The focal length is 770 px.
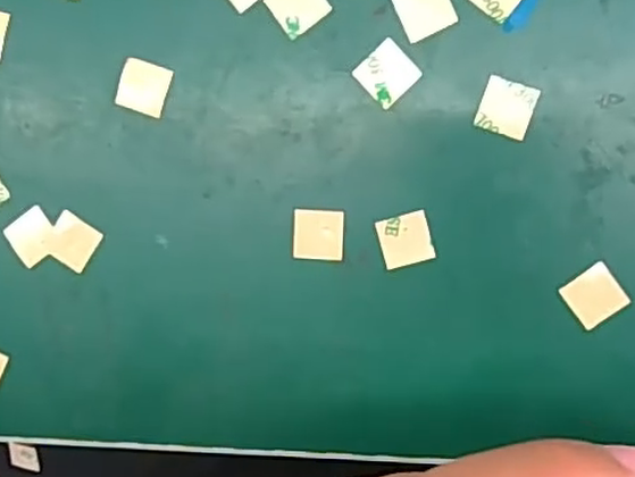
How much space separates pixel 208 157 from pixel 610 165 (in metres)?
0.12

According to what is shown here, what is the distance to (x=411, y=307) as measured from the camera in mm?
238

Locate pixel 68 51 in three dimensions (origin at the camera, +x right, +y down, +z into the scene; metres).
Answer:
(-0.078, -0.059, 0.247)

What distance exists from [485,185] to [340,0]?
0.07 m

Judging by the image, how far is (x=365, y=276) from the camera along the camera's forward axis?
239mm

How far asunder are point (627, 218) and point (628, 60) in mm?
46

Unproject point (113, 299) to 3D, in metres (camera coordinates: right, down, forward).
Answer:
(-0.067, 0.020, 0.254)

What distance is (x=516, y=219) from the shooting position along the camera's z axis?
23.2cm

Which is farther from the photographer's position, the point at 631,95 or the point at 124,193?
the point at 124,193

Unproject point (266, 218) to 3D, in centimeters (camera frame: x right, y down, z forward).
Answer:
(-1.6, -0.6, 24.4)

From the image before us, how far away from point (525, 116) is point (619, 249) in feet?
0.16

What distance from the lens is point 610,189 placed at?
0.23 meters

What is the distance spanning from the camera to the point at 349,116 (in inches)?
9.34

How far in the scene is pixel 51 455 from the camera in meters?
0.37

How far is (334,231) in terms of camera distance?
0.787 ft

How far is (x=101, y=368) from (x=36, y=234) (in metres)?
0.05

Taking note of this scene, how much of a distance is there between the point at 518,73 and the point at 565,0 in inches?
0.97

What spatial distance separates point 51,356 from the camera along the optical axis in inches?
10.20

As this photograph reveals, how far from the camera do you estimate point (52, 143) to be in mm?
251

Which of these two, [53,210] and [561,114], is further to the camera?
[53,210]
